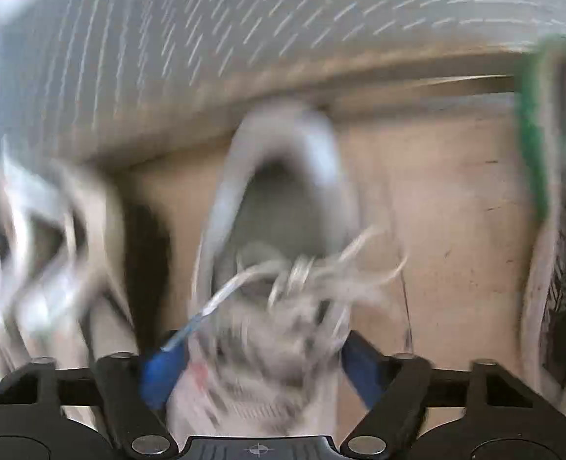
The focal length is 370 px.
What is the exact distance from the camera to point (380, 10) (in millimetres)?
179

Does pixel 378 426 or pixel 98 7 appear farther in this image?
pixel 98 7

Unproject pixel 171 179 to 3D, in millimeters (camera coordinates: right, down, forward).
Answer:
(-72, -34, 233)

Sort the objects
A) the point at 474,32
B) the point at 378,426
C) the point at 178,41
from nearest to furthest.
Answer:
the point at 378,426, the point at 474,32, the point at 178,41

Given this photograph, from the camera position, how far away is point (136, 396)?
0.075m

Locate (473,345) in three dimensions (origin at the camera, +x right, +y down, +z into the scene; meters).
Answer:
(0.105, 0.060, 0.176)

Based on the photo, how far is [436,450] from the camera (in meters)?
0.056

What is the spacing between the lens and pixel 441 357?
17.9cm

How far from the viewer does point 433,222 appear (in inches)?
7.71

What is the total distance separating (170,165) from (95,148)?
2.04 inches

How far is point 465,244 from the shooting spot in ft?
0.621

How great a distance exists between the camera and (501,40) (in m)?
0.164

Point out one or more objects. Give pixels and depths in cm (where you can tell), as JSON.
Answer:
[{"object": "metal shoe rack", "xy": [235, 15], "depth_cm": 19.9}, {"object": "grey-beige laced sneaker", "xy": [274, 221]}]

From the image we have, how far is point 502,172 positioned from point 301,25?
14.3 cm

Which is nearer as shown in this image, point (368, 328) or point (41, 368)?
point (41, 368)

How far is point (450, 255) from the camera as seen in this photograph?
0.624 feet

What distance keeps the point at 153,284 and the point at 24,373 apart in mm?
154

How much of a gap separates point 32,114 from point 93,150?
81mm
